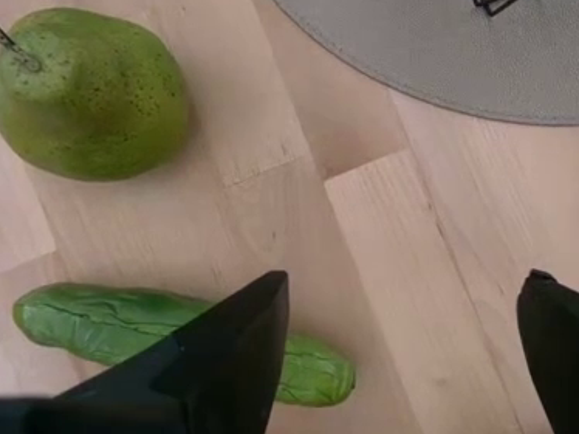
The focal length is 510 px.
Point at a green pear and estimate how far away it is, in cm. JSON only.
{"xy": [85, 79], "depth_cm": 17.6}
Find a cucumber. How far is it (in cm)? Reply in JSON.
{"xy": [96, 320], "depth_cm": 21.6}
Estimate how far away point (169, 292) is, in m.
0.234
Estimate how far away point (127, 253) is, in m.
0.258
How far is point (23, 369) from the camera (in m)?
0.262
